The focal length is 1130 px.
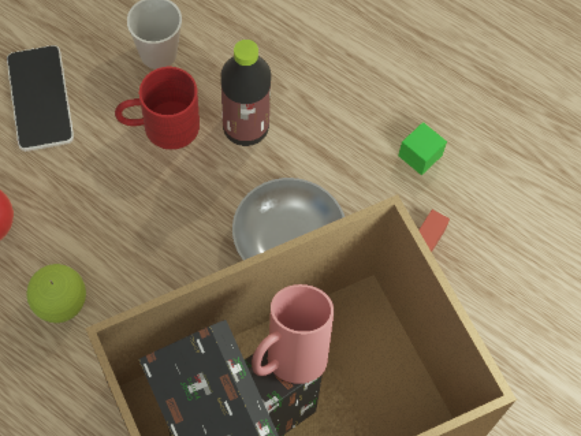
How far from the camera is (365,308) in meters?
1.458

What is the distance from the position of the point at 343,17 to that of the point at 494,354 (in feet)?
1.751

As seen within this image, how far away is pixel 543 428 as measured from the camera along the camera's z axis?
55.36 inches

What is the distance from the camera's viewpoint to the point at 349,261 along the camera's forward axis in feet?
4.544

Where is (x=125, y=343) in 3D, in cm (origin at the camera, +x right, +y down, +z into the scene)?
(-18.9, 14.4, 127.7)

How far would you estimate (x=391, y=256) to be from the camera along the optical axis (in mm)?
1370

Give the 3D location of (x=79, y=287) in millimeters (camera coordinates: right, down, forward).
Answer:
(-264, 88, 1401)

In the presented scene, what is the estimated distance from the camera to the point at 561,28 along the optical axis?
1.647m

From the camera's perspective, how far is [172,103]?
157.1cm

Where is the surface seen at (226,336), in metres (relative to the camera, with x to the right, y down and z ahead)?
(-0.067, 0.124, 1.174)

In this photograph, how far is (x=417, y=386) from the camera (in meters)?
1.418

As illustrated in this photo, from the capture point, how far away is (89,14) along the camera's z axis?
1632mm

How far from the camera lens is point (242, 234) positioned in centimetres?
147.8

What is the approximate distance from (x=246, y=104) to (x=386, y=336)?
1.131ft

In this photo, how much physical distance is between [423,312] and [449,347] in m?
0.059
